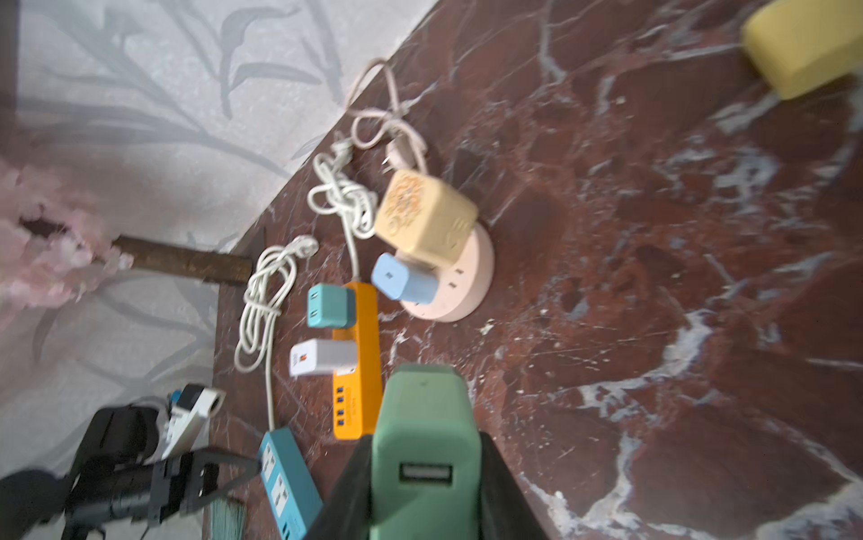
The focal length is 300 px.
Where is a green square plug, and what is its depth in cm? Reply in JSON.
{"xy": [331, 312], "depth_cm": 31.9}
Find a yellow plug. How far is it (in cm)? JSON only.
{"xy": [427, 216], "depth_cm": 22.3}
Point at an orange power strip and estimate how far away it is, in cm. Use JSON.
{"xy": [358, 389], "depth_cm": 32.2}
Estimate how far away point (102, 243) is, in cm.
45.7
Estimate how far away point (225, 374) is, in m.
0.646
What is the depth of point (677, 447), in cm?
17.7
